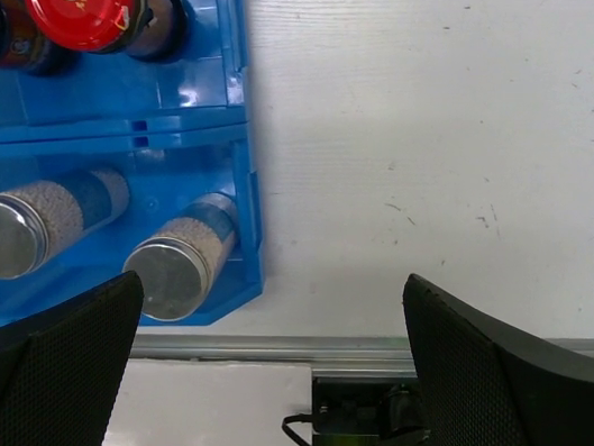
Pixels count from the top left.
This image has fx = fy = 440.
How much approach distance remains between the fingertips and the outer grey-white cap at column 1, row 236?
4.0 in
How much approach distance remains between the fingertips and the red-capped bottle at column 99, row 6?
7.2 in
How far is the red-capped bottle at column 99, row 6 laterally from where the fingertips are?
left by 4.2 in
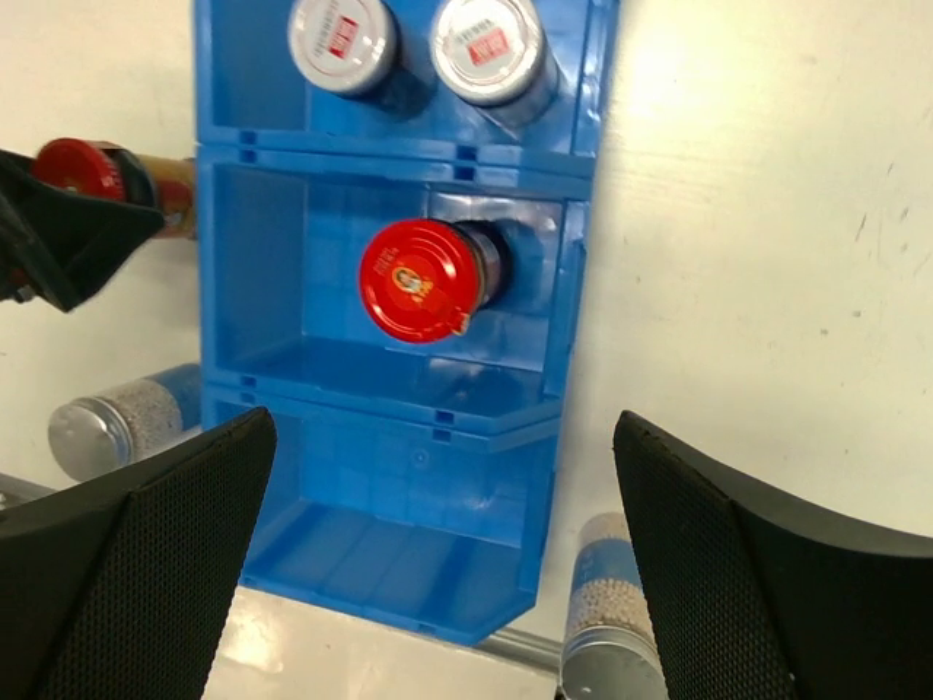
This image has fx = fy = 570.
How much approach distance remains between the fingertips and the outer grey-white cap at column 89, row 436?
4.3 in
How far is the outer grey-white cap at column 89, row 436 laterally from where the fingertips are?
left by 9.5 in
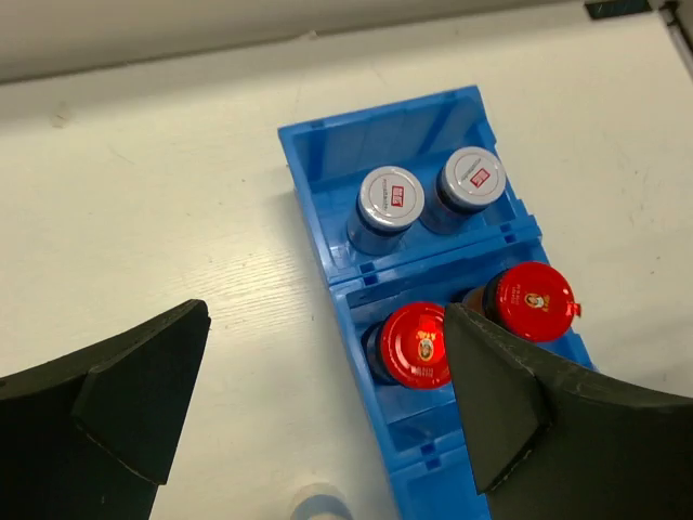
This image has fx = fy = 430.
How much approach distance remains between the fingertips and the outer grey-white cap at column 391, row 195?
8.5 in
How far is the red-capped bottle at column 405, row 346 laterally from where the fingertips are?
right by 2.2 in
